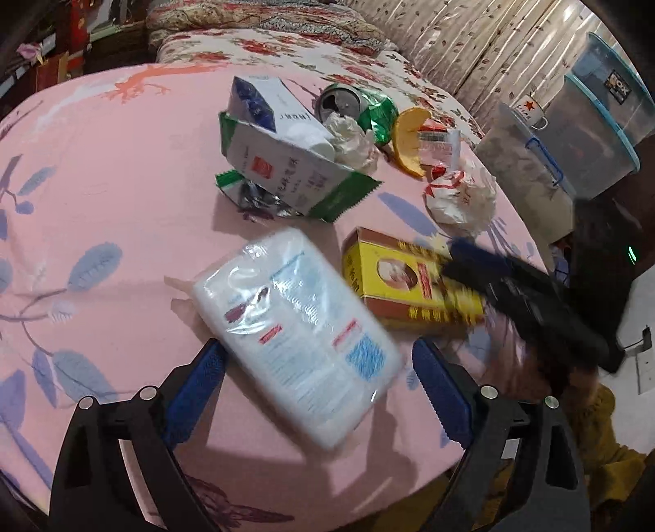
How far off is the white plastic-wrapped tissue pack at 295,327 from the small labelled packet at 440,143?
Just about 30.7 cm.
Figure out the depth difference between the crushed green can at 360,107 and the closer white plastic-wrapped tissue pack at 295,327
By about 10.6 cm.
Does the crumpled tissue at 352,139 sit beyond the 10 cm mark from the camera?
Yes
